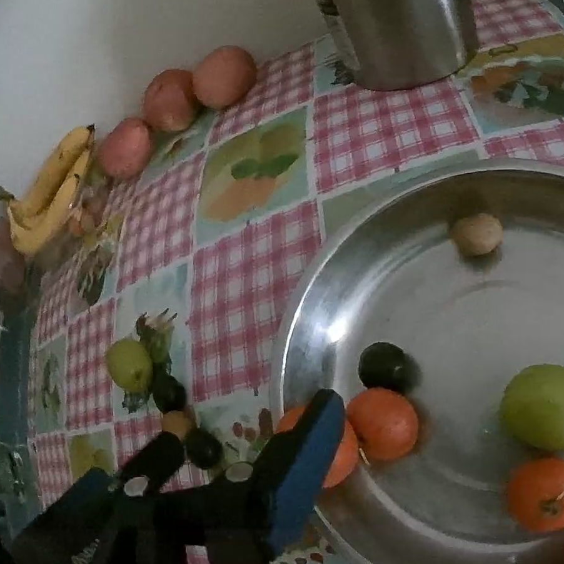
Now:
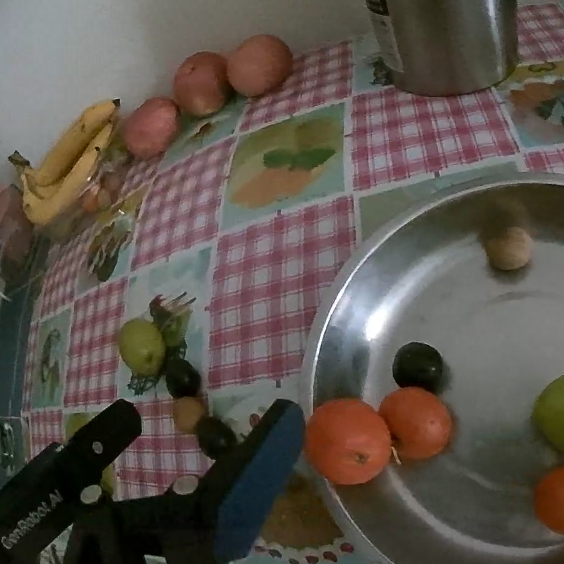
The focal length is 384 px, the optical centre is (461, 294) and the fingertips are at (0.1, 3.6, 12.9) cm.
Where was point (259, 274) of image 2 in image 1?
[233, 285]
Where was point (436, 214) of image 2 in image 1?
[393, 210]
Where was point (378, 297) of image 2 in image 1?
[343, 299]
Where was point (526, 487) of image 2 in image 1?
[499, 483]
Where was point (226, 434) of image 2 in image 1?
[213, 444]
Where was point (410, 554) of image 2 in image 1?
[390, 554]
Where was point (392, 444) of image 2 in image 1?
[360, 446]
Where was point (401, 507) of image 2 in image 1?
[377, 507]
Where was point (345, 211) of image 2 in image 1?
[310, 216]
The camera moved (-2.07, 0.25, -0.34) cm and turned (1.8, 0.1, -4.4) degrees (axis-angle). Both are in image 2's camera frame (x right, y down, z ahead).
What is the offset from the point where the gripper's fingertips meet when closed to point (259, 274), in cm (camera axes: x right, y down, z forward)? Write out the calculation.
Match in image 1: (233, 285)
Lens distortion: too large to triangulate
Depth by eye ≈ 24.2 cm
Right of the camera ≈ -14.1 cm
Down from the camera ≈ -1.4 cm
From the fingertips = (right, down, depth) − fingertips = (-14.1, -1.4, 24.2) − (0.1, 3.6, 12.9) = (-14.2, -5.0, 11.3) cm
Between the fingers? no
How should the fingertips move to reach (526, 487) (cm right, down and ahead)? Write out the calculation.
Match in image 1: (499, 483)
Lens distortion: too large to triangulate
Depth by eye ≈ 17.6 cm
Right of the camera ≈ 3.3 cm
Down from the camera ≈ 9.8 cm
From the fingertips = (right, down, depth) − fingertips = (3.3, 9.8, 17.6) − (0.1, 3.6, 12.9) = (3.2, 6.2, 4.7) cm
Between the fingers? no
